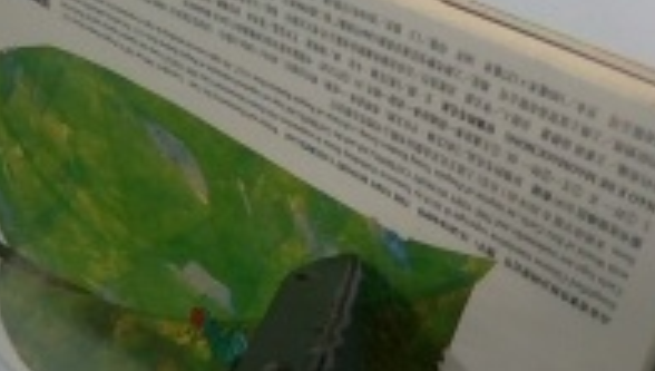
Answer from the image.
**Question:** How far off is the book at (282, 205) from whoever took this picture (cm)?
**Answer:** 11 centimetres

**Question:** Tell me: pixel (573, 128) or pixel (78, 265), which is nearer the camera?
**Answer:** Pixel (573, 128)

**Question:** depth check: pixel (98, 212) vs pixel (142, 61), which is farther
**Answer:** Pixel (98, 212)

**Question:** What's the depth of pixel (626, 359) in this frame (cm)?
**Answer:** 7 centimetres

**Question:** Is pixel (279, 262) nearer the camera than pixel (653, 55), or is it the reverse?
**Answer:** Pixel (279, 262)

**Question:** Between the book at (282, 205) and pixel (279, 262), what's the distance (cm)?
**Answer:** 1 centimetre

